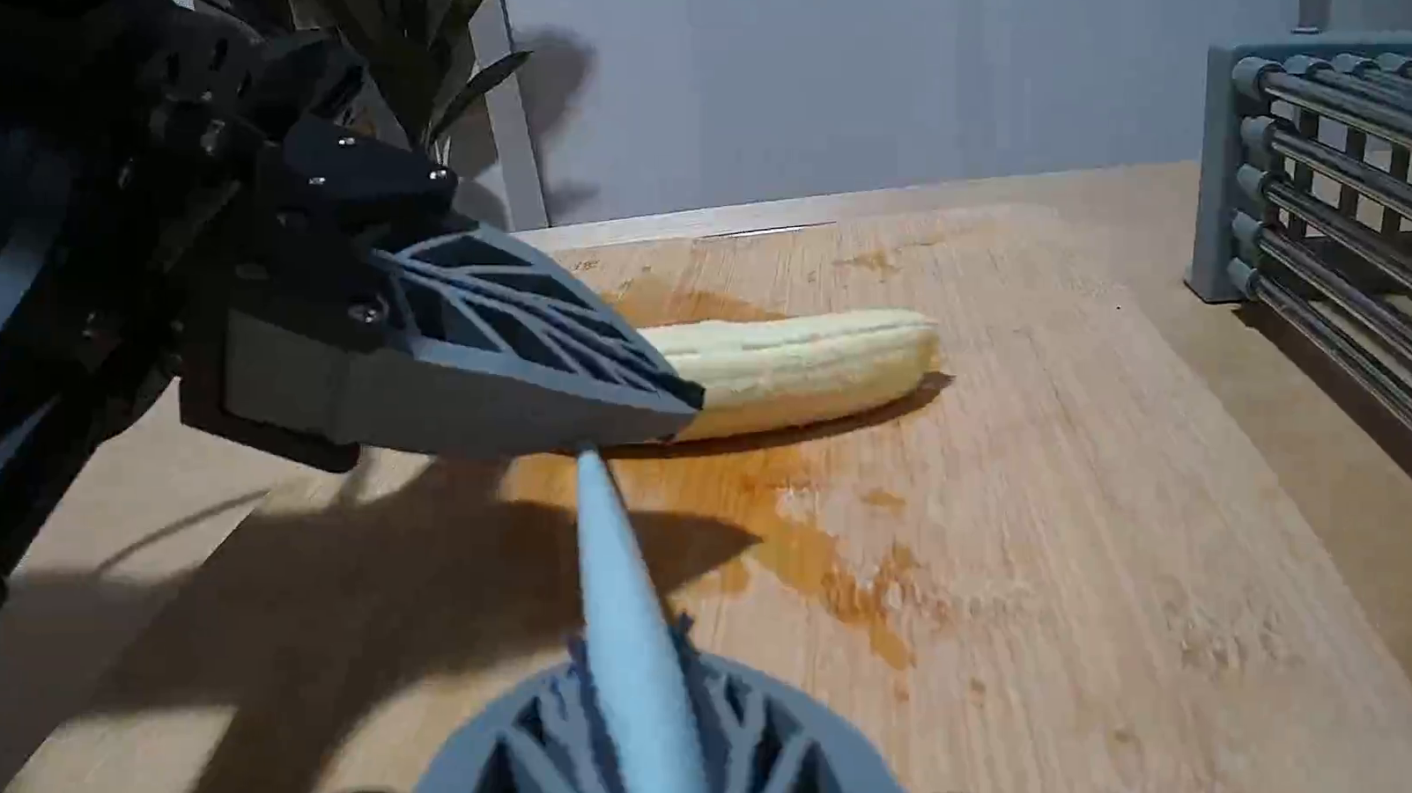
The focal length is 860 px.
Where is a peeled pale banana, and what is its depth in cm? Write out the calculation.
Position in the image: (813, 356)
Edge pixels: (787, 318), (802, 427)
Size in the image = sqrt((802 - 787)^2 + (427 - 318)^2) = 110 px
Real size: about 2.8 cm
Depth = focal length * real size / size in the image = 860 * 2.8 / 110 = 21.9 cm
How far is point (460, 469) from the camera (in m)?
0.239
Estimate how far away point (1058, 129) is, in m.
1.307
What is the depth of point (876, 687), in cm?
14.5
